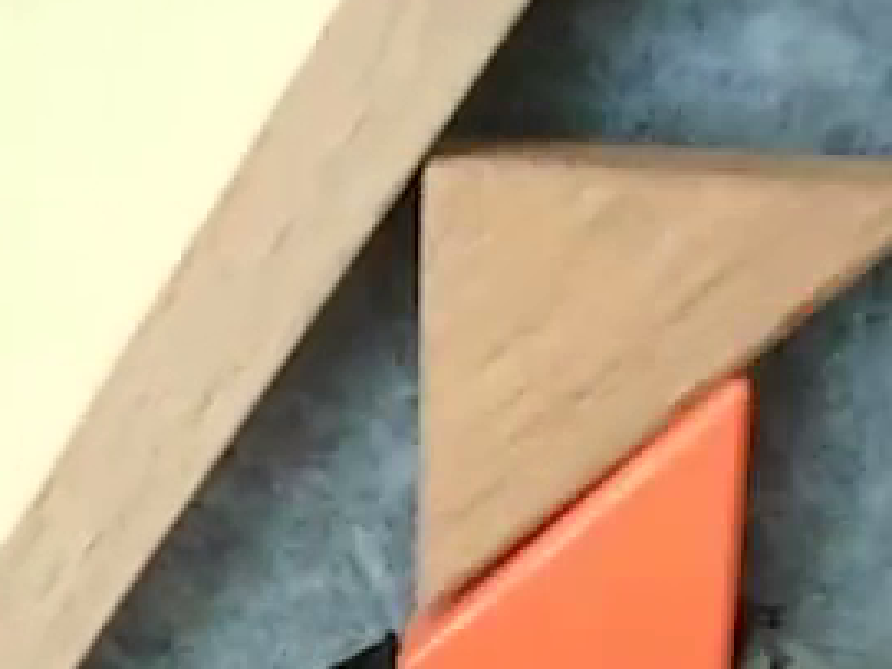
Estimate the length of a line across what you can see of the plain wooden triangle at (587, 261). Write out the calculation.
Actual size ≈ 2.2 cm
Edges: (497, 145), (695, 400)
Size in pixels = sqrt((695 - 497)^2 + (400 - 145)^2) = 323 px
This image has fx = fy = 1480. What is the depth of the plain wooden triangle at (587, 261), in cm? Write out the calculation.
Distance = focal length * actual size / size in pixels = 1480 * 2.2 / 323 = 10.1 cm
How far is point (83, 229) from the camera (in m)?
0.106
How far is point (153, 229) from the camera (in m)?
0.106
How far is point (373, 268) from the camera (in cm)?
10.9
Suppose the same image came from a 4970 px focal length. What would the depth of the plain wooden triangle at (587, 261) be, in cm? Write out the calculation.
Distance = focal length * actual size / size in pixels = 4970 * 2.2 / 323 = 33.9 cm
